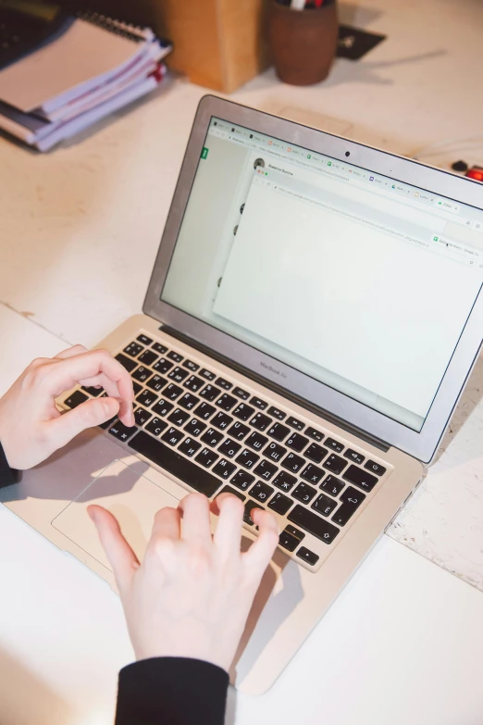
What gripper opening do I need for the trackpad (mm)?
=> 109
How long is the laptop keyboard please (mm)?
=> 262
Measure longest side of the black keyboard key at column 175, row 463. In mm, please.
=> 87
